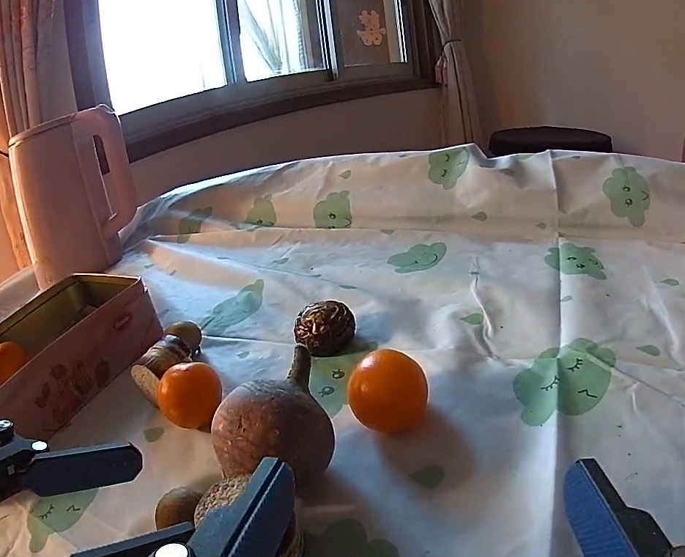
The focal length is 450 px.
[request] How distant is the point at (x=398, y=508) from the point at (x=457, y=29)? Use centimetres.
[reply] About 247.1 cm apart.
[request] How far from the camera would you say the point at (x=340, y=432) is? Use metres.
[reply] Close to 0.197 m.
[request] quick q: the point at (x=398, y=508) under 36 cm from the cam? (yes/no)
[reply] yes
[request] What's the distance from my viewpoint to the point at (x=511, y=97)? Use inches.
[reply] It's 91.4 in away.
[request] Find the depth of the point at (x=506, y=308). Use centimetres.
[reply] About 25.9 cm.
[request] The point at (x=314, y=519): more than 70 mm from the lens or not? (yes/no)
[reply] yes
